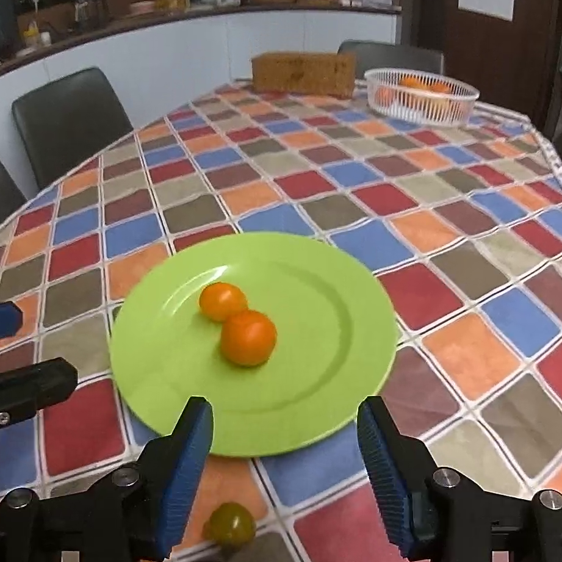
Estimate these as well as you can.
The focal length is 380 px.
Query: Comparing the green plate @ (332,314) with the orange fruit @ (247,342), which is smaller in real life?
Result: orange fruit
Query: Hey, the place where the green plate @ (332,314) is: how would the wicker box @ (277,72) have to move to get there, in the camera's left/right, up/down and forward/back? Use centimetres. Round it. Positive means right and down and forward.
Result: [6, 58, -51]
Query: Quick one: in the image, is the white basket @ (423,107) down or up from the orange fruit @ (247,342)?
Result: up
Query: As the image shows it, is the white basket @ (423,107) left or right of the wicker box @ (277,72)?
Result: right
